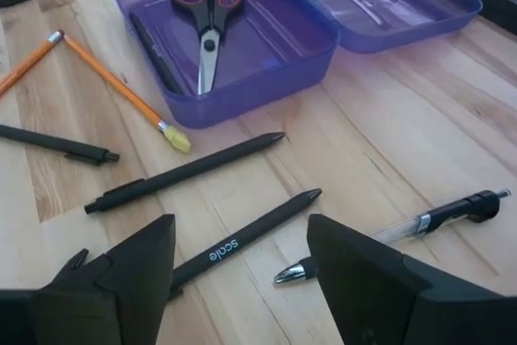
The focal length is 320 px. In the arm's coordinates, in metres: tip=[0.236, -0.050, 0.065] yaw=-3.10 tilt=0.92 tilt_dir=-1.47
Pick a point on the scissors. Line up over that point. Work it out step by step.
Scissors: at (206, 29)
Where the gripper would land: (244, 282)
Gap right in the image ≈ -0.024 m
Gap up in the image ≈ 0.224 m
Image right, in the arm's axes = (cos(yaw), sin(yaw)) = (cos(-3.10), sin(-3.10)) = (-0.999, -0.042)
Image up, in the arm's axes = (-sin(yaw), cos(yaw)) = (0.042, -0.999)
Move = gap right × image right + gap up × image up = -0.024 × (-0.999, -0.042) + 0.224 × (0.042, -0.999) = (0.033, -0.223) m
New position = tip + move = (0.236, -0.050) + (0.033, -0.223) = (0.269, -0.273) m
Length of the move = √(0.033² + (-0.223)²) = 0.225 m
Already lined up (within 0.02 m)? 0.225 ≥ 0.02, so no
